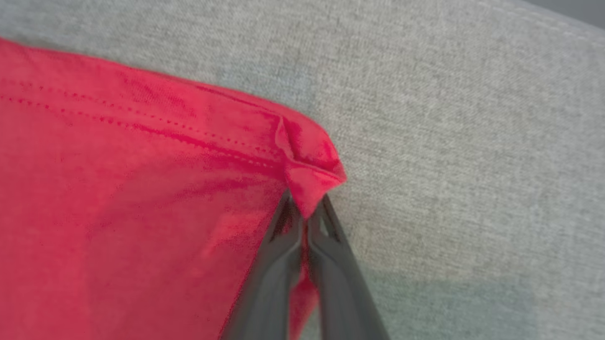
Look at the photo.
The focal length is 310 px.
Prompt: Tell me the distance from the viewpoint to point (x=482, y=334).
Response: 109 millimetres

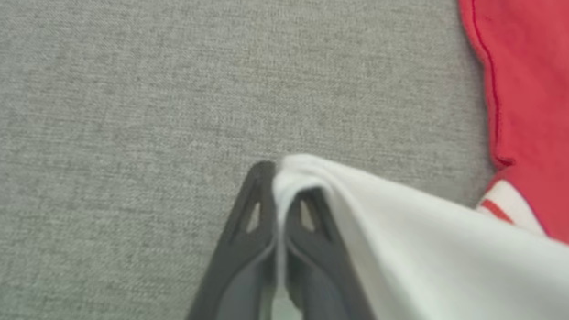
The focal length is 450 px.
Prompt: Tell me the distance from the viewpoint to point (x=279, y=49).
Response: 161 millimetres

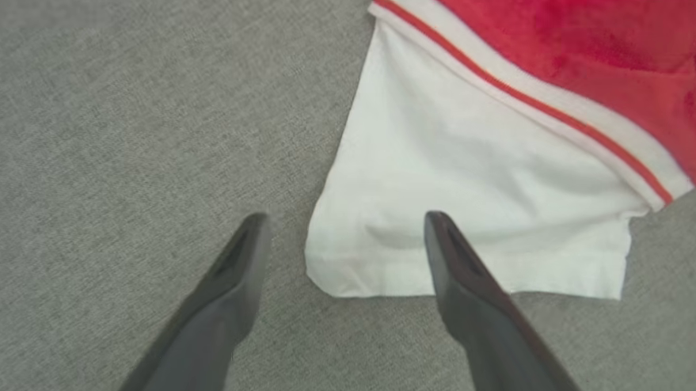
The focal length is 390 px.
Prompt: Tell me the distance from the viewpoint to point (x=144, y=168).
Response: 154 millimetres

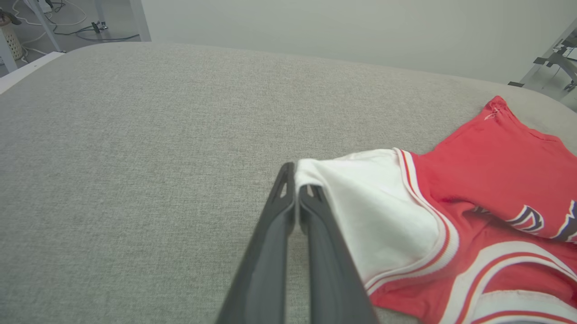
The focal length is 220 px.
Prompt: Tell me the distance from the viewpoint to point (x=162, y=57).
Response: 329 millimetres

